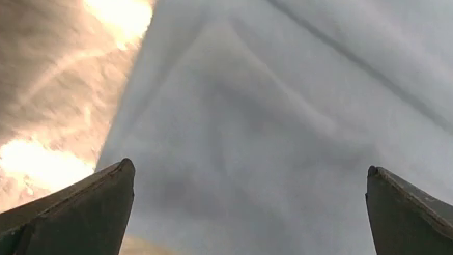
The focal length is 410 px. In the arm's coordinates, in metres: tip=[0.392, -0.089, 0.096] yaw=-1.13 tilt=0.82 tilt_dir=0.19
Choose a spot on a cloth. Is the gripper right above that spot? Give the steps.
Cloth: at (350, 21)
Going straight down, the gripper lands at: (217, 141)
Gap right in the picture ~ 0.078 m
Gap up in the picture ~ 0.071 m
Picture right, in the arm's axes = (cos(yaw), sin(yaw)) = (cos(-1.13), sin(-1.13)) = (0.427, -0.904)
Picture up, in the arm's axes = (-sin(yaw), cos(yaw)) = (0.904, 0.427)
Move = gap right * picture right + gap up * picture up = 0.078 * (0.427, -0.904) + 0.071 * (0.904, 0.427) = (0.097, -0.040) m
Target = tip + move = (0.392, -0.089) + (0.097, -0.040) = (0.489, -0.129) m
Distance to move = sqrt(0.097**2 + (-0.040)**2) = 0.105 m
Lined up (within 0.02 m)? 0.105 >= 0.02, so no
